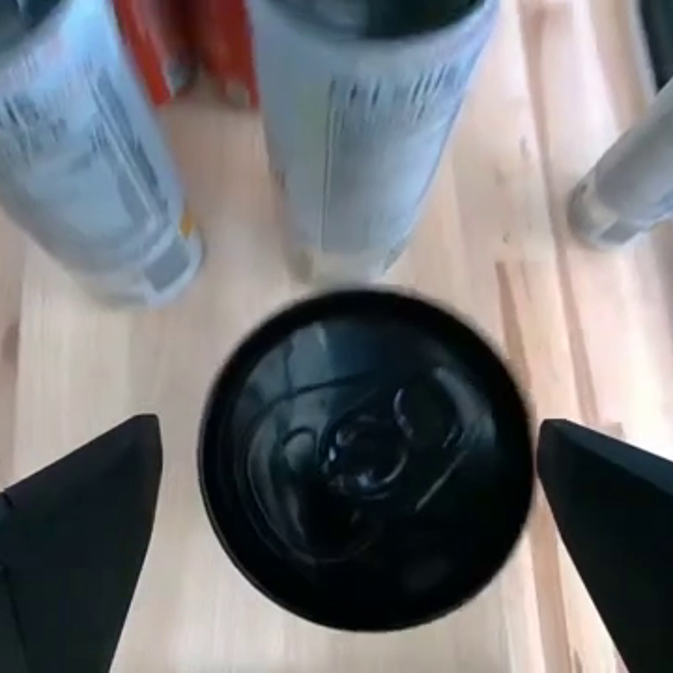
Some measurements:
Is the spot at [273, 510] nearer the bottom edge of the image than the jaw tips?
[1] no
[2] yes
[2]
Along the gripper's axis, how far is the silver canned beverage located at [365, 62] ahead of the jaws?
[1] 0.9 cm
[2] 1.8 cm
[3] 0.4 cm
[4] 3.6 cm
[4]
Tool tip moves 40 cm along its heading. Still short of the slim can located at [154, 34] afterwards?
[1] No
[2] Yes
[1]
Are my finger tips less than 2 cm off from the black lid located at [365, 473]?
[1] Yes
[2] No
[1]
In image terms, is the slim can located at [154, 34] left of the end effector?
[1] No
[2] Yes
[2]
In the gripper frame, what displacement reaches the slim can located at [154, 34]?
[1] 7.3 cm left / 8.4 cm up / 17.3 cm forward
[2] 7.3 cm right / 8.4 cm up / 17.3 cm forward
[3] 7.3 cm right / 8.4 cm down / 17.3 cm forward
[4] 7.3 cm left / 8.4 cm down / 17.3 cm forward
[1]
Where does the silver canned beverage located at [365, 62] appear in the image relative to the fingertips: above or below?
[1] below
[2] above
[2]
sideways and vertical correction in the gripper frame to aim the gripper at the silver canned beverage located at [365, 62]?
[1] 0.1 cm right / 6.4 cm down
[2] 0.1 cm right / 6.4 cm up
[2]
